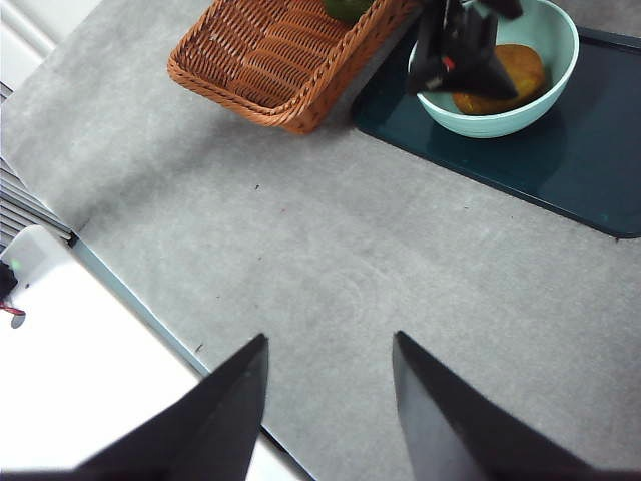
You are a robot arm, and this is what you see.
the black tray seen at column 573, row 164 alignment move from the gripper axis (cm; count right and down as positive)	[+18.2, -0.1]
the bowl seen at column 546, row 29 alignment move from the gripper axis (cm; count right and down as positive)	[+16.7, -9.6]
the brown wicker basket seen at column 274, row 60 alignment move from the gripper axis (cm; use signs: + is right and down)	[-5.8, -7.5]
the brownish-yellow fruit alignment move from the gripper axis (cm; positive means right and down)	[+14.4, -7.3]
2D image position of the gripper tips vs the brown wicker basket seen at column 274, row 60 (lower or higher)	lower
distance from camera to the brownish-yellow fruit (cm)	33.9
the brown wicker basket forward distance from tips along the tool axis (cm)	42.4
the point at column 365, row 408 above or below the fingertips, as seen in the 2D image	below
